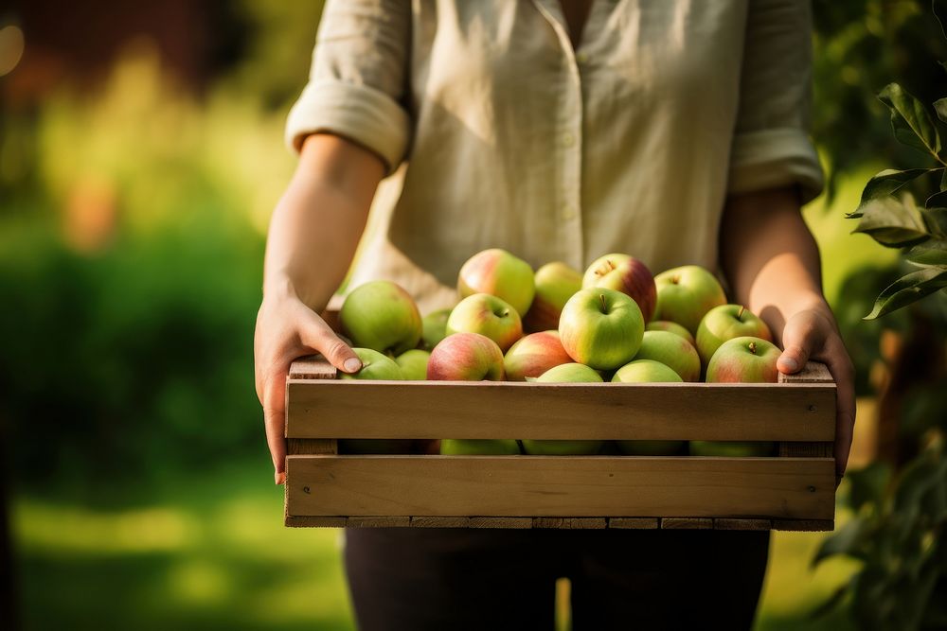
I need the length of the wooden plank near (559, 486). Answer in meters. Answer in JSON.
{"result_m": 0.451}

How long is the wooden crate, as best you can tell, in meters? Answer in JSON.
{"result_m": 0.449}

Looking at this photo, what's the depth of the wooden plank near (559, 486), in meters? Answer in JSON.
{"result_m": 1.148}

